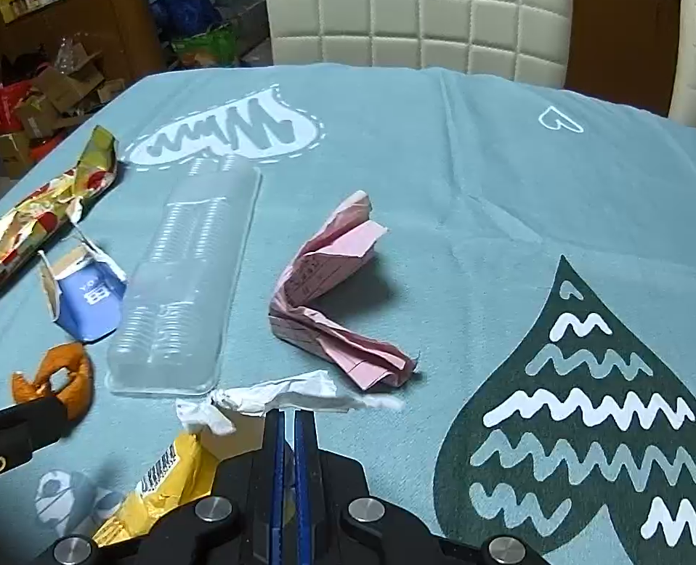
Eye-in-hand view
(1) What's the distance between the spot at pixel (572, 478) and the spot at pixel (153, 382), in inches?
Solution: roughly 7.0 inches
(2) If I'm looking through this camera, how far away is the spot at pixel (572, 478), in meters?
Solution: roughly 0.146 meters
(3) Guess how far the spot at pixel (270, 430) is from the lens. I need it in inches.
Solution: roughly 4.1 inches
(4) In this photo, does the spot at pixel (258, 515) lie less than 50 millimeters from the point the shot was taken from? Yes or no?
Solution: no
